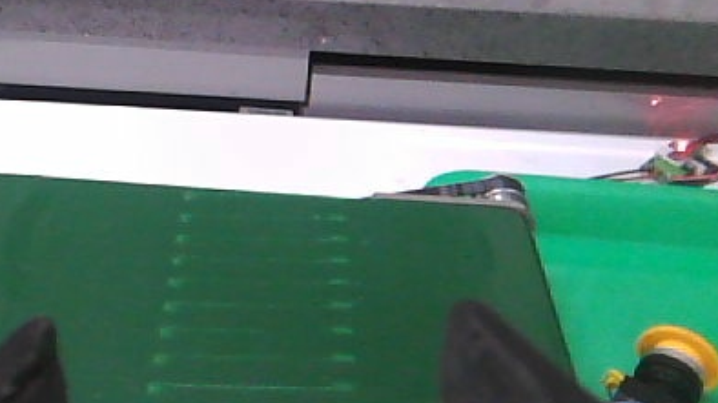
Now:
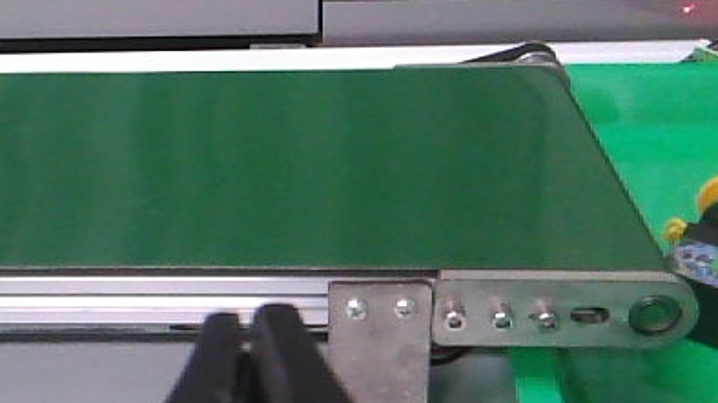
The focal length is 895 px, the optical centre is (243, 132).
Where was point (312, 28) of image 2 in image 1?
[300, 96]
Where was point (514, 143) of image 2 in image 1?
[475, 301]
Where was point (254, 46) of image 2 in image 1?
[243, 109]
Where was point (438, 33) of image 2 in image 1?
[418, 109]
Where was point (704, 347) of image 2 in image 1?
out of view
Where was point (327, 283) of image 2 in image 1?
out of view
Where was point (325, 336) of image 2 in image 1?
out of view
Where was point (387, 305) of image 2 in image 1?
out of view
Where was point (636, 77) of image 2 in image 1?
[596, 194]
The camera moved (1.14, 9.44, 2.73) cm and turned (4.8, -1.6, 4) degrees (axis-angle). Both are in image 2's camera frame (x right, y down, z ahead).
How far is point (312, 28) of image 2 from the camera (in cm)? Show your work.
Match in image 1: (300, 96)
Lens distortion: small
With the camera's turn undone = (300, 96) rotated by (-4.8, 1.6, -4) degrees = (325, 166)
Parallax in y = 166 − 28 = 138 px
Pixels from centre = 166 − 132 = 34 px
Depth = (focal length × move down − pixels from centre × move ahead) / parallax = (895 × 9.44 − 34 × 2.73) / 138 = (8448.8 − 92.82) / 138 = 8355.98 / 138 = 60.6 cm
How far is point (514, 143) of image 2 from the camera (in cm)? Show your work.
Match in image 1: (475, 301)
Lens distortion: small
With the camera's turn undone = (475, 301) rotated by (-4.8, 1.6, -4) degrees = (521, 364)
Parallax in y = 364 − 143 = 221 px
Pixels from centre = 364 − 132 = 232 px
Depth = (focal length × move down − pixels from centre × move ahead) / parallax = (895 × 9.44 − 232 × 2.73) / 221 = (8448.8 − 633.36) / 221 = 7815.44 / 221 = 35.4 cm
